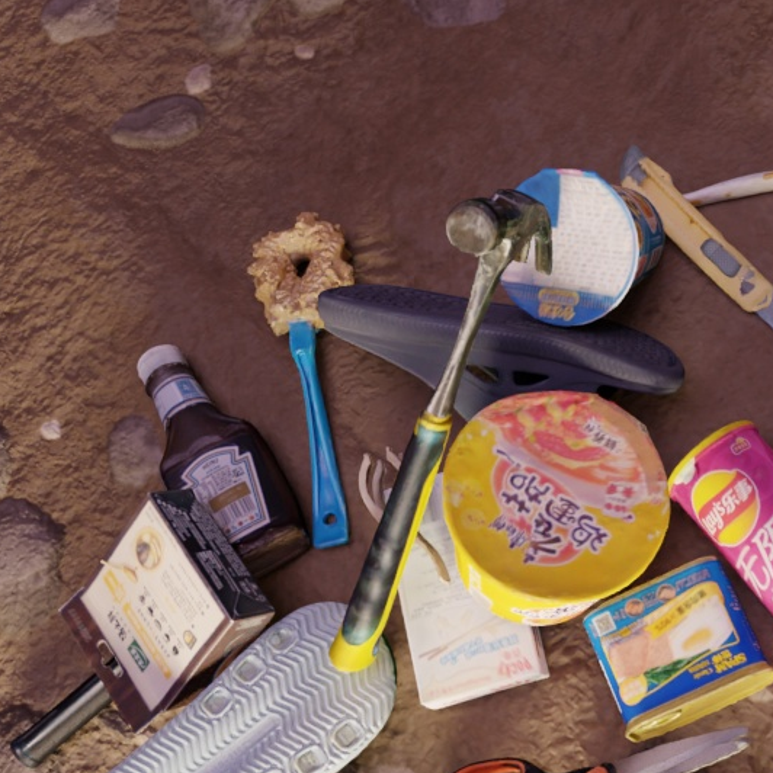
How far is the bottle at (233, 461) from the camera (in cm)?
97.1
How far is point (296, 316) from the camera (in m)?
0.95
